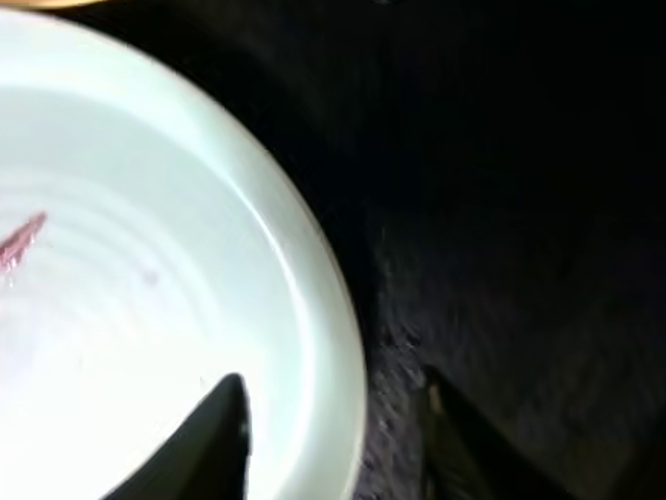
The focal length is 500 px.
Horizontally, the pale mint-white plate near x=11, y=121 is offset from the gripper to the left.
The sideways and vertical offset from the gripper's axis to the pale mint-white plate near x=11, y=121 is 8 cm to the left and 4 cm up.
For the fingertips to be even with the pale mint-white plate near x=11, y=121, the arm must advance 5 cm.
